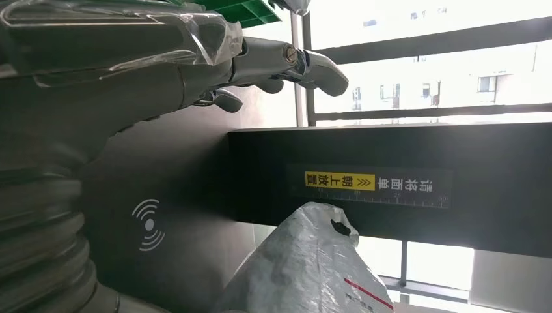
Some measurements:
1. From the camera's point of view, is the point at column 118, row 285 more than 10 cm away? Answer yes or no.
yes
